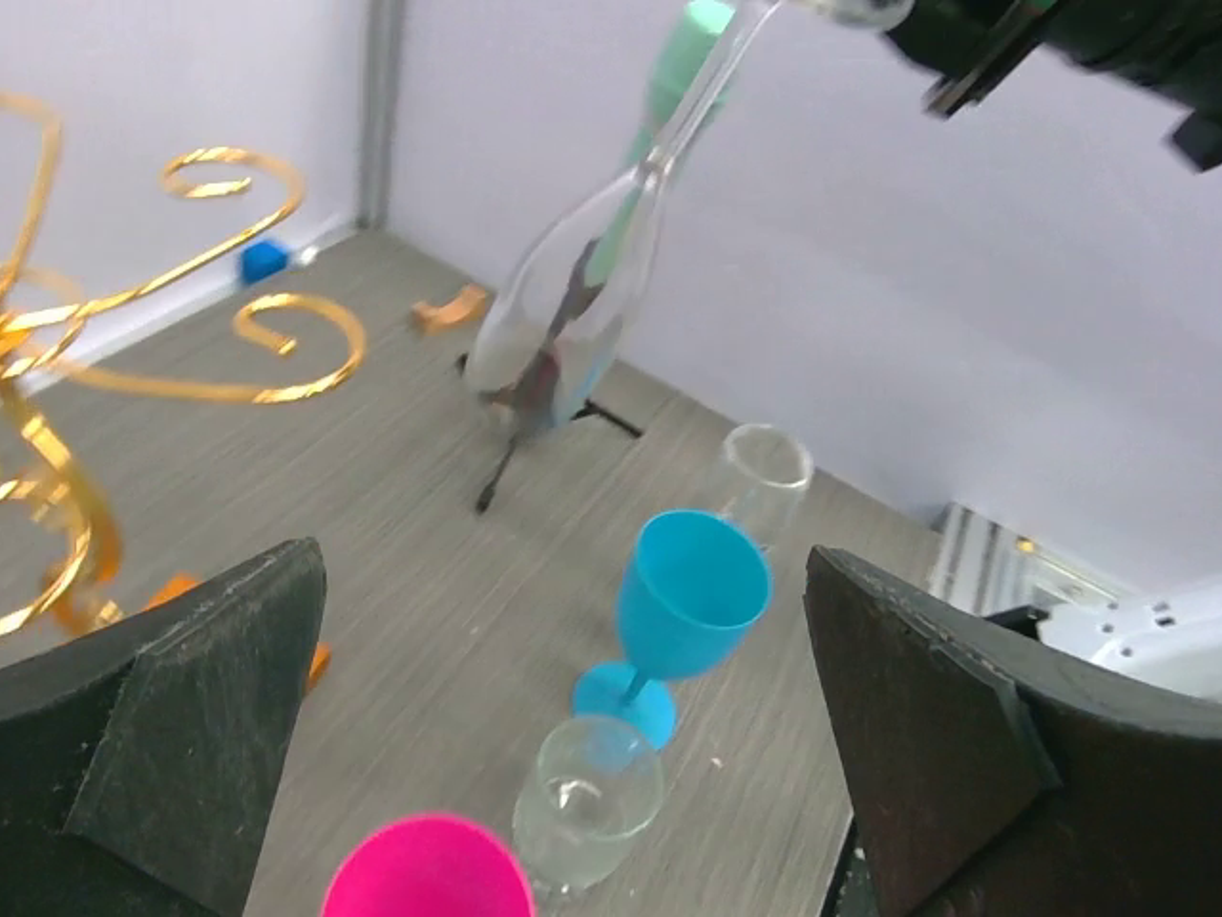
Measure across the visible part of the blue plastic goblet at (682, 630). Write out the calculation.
Real size ≈ 6.9 cm
Opposite edges: (618, 603), (731, 651)
Apparent size = √((731 − 618)² + (651 − 603)²) = 123 px
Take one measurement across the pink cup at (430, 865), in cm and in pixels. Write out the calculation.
Real size ≈ 6.9 cm
Opposite edges: (342, 865), (516, 865)
Apparent size = 516 − 342 = 174 px
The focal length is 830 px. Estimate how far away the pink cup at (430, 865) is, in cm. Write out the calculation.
Depth = focal length × real size / apparent size = 830 × 6.9 / 174 = 32.9 cm
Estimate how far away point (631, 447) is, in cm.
78.5
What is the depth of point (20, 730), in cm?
6.9
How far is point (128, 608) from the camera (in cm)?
54.9
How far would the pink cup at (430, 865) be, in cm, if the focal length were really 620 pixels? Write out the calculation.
Depth = focal length × real size / apparent size = 620 × 6.9 / 174 = 24.6 cm
